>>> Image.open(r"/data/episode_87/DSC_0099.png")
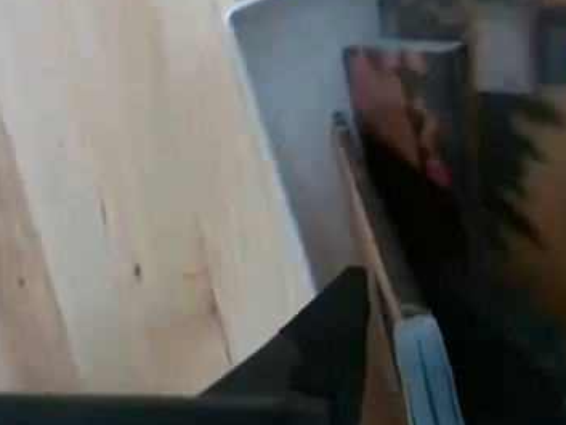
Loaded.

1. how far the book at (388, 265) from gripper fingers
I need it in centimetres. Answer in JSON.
{"answer_cm": 0.6}
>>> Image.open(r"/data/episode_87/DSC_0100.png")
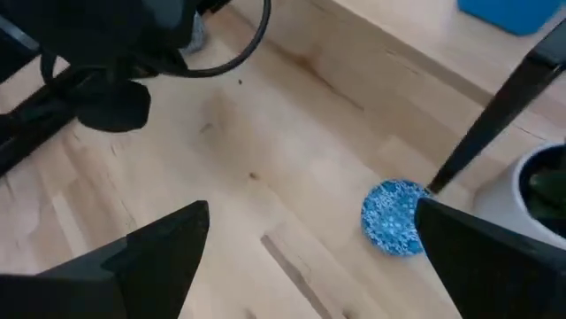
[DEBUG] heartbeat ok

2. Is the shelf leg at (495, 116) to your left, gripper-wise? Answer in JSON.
{"answer": false}
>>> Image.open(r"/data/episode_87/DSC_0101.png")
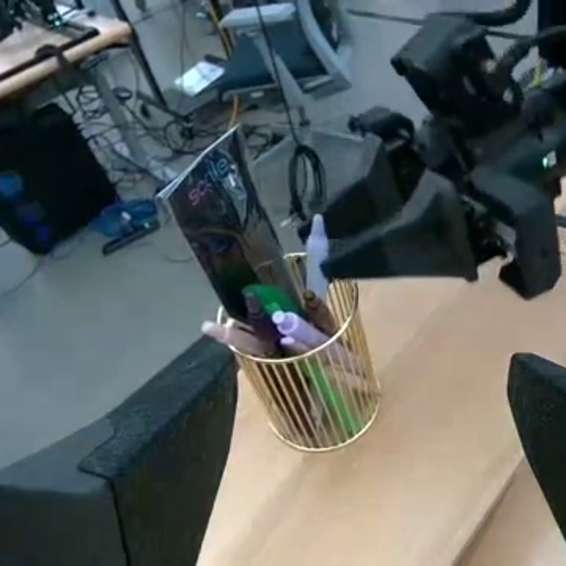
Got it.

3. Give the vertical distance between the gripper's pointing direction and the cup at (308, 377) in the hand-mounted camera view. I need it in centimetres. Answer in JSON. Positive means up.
{"up_cm": -8.8}
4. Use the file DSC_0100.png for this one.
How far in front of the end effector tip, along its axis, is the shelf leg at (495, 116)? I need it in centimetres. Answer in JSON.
{"answer_cm": 4.9}
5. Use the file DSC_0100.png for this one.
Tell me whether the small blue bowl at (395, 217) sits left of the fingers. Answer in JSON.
{"answer": false}
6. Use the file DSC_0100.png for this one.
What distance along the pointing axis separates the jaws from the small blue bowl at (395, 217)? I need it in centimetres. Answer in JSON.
{"answer_cm": 10.4}
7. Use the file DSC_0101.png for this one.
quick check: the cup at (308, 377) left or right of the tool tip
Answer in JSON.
{"answer": "left"}
